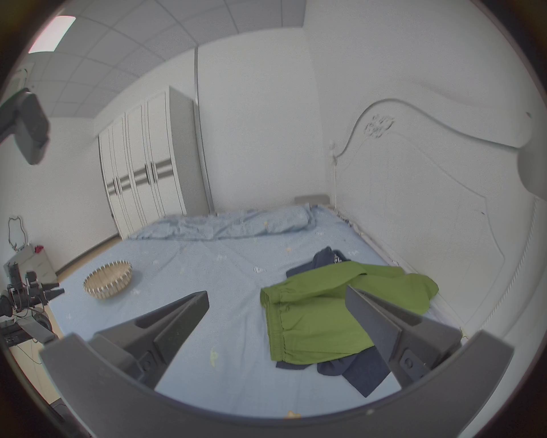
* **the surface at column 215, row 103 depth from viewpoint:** 152 centimetres
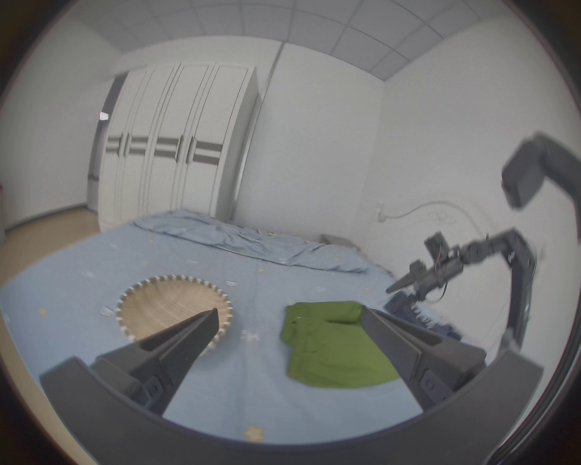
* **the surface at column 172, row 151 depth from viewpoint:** 109 centimetres
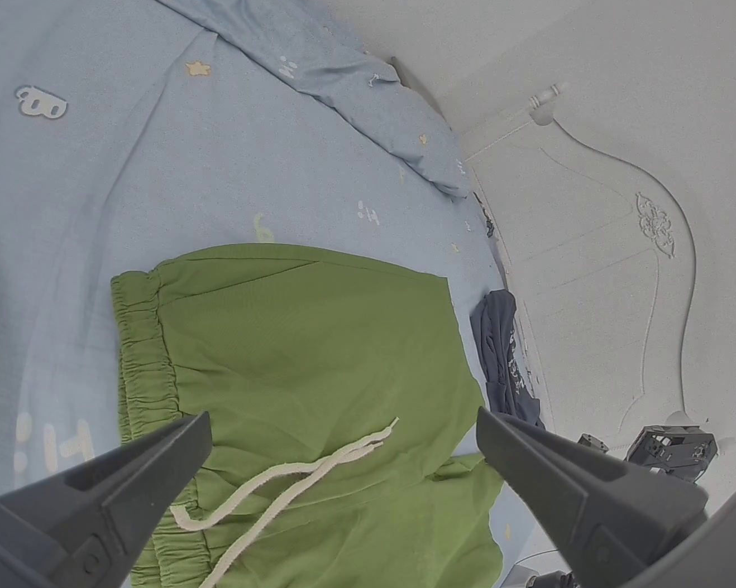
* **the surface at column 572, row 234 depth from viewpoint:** 86 centimetres
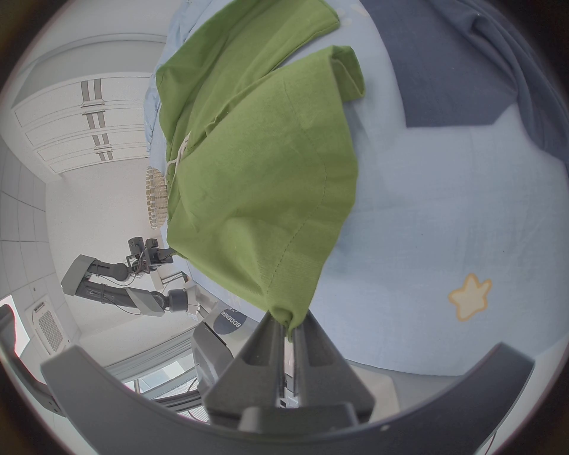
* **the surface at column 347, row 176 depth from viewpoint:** 10 centimetres
